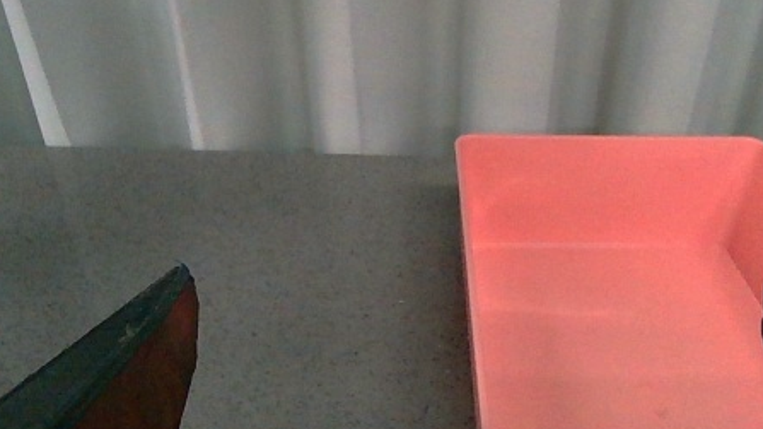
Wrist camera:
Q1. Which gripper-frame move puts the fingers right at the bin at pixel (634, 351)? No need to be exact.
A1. right 6 in; down 12 in; forward 10 in

